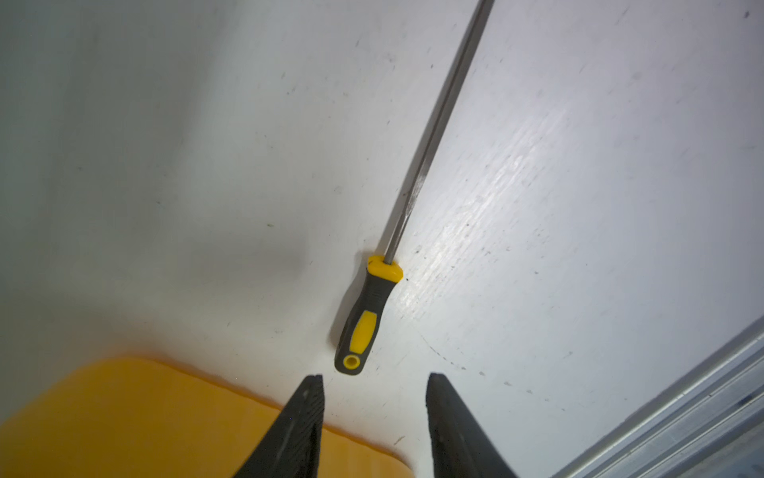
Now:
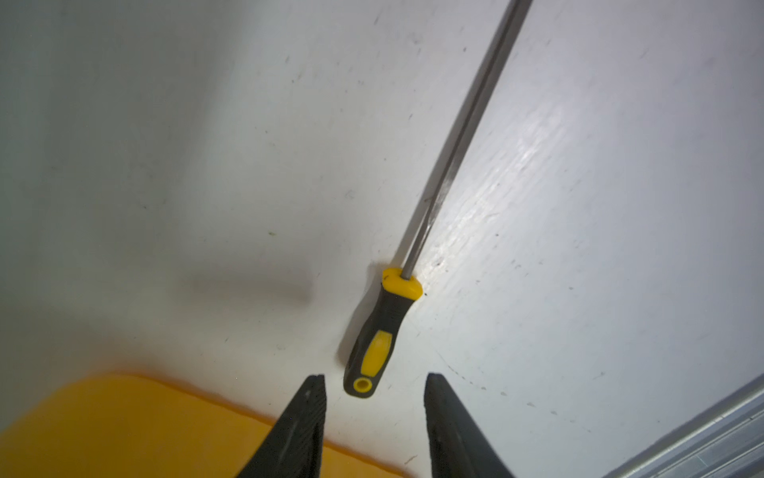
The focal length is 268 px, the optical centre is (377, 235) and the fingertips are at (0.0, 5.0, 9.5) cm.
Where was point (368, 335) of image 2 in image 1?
[356, 316]
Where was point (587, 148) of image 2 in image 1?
[540, 148]
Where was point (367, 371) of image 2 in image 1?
[355, 348]
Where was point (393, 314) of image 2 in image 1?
[378, 295]
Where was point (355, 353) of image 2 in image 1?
[344, 333]
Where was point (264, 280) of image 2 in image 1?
[262, 266]
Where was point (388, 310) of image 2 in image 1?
[373, 292]
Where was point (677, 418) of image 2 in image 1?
[643, 395]
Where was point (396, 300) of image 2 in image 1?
[380, 283]
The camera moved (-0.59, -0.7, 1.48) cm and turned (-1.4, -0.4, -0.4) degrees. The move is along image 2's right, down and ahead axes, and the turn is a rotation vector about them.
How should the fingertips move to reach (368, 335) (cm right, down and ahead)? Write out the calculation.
Match in image 1: (356, 316)
Lens distortion: small
Corrected for the turn = (356, 316) rotated by (1.4, 0.4, 0.4) degrees = (357, 309)
Parallax in y = 309 - 335 = -26 px
Pixels from centre = 309 - 235 = 74 px
Depth = (focal length × move down - pixels from centre × move ahead) / parallax = (268 × (-0.7) - 74 × 1.48) / (-26) = (-187.6 - 109.52) / (-26) = -297.12 / (-26) = 11.4 cm
Right of the camera ≈ -0.4 cm
Down from the camera ≈ 4.0 cm
Offset = (right, down, depth) - fingertips = (-0.4, 4.0, 11.4) - (0.0, 5.0, 9.5) = (-0.4, -1.0, 1.9) cm
Is that point where the fingertips would close? no
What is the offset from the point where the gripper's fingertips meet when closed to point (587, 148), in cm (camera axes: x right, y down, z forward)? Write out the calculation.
Match in image 1: (540, 148)
Lens distortion: small
Corrected for the turn = (540, 148) rotated by (1.4, 0.4, 0.4) degrees = (545, 141)
Parallax in x = 545 - 587 = -42 px
Pixels from centre = 545 - 377 = 168 px
Depth = (focal length × move right - pixels from centre × move ahead) / parallax = (268 × (-0.59) - 168 × 1.48) / (-42) = (-158.12 - 248.64) / (-42) = -406.76 / (-42) = 9.7 cm
Right of the camera = (x - centre x) × depth / focal length = (587 - 377) × 9.7 / 268 = 7.6 cm
Down from the camera = (y - centre y) × depth / focal length = (148 - 235) × 9.7 / 268 = -3.1 cm
Offset = (right, down, depth) - fingertips = (7.6, -3.1, 9.7) - (0.0, 5.0, 9.5) = (7.6, -8.1, 0.2) cm
Is that point where the fingertips would close? no
